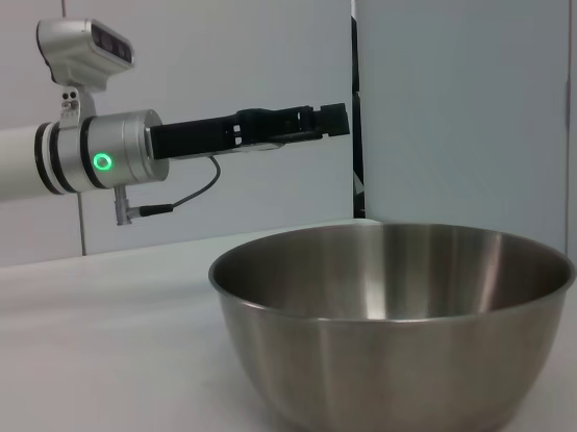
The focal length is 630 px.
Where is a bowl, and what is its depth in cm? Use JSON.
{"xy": [392, 327], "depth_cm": 29.3}
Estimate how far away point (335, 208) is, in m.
1.005
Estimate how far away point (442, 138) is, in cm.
83.5
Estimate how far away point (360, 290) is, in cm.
51.2
